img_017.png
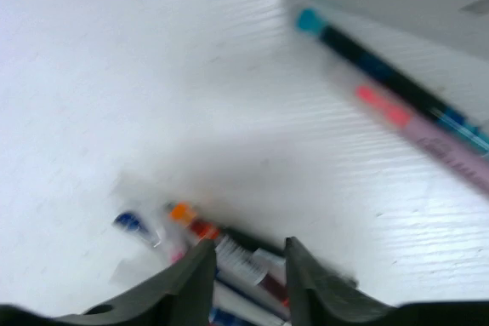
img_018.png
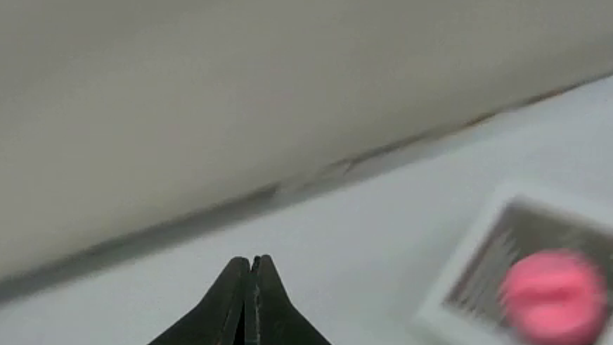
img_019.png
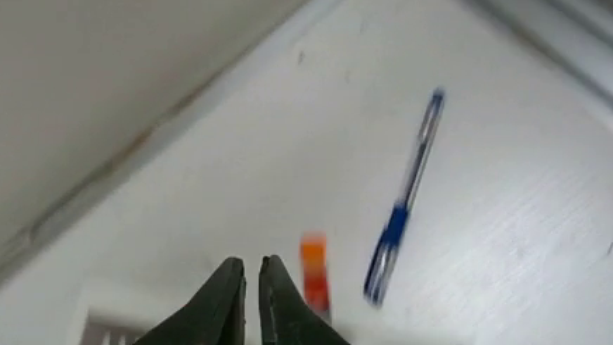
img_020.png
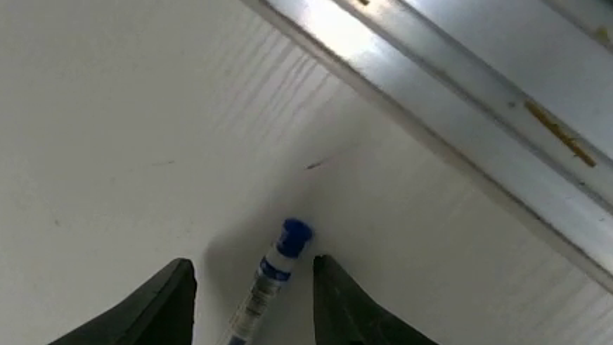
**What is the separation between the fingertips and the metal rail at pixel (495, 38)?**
0.086 metres

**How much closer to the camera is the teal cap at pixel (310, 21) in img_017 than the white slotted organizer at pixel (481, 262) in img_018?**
0.166 metres

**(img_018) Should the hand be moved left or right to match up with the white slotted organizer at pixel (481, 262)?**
right

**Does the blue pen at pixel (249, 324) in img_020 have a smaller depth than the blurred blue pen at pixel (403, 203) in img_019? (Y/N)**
Y

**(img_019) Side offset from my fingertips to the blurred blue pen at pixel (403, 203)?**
right: 0.092 metres

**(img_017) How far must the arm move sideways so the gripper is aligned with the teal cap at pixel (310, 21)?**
right: 0.026 metres

